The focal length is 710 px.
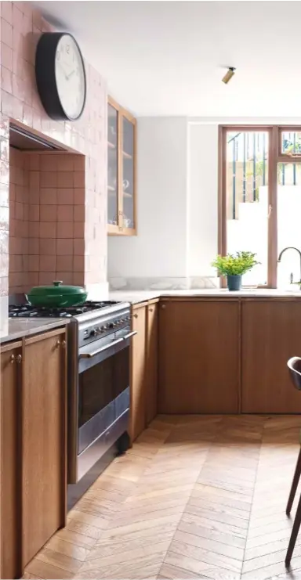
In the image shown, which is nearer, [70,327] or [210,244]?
[70,327]

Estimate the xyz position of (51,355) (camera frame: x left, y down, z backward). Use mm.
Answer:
(363, 241, -2605)

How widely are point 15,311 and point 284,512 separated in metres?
1.46

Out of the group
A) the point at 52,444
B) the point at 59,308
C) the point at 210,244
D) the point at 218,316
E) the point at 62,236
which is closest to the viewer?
the point at 52,444

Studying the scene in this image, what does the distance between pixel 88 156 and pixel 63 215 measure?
385mm

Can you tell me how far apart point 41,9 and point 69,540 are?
2348 mm

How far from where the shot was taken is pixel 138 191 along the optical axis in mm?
5629

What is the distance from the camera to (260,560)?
255 centimetres

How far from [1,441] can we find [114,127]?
3.24m

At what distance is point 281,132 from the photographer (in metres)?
5.74

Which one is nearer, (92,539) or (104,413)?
(92,539)

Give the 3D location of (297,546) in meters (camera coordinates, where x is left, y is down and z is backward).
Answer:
(-0.55, 0.96, -2.66)

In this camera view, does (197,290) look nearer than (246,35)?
No

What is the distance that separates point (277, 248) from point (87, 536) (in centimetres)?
353

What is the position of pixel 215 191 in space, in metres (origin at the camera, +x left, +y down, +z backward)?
(-0.53, -0.79, -5.73)

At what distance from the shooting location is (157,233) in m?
5.64

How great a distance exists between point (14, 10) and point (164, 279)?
2893mm

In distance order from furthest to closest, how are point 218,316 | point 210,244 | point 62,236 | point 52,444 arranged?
1. point 210,244
2. point 218,316
3. point 62,236
4. point 52,444

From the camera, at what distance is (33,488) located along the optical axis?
2432 mm

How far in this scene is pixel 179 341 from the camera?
4.84 meters

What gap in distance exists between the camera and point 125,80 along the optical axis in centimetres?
454

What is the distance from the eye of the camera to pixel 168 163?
5.63 metres

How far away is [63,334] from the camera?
9.04ft
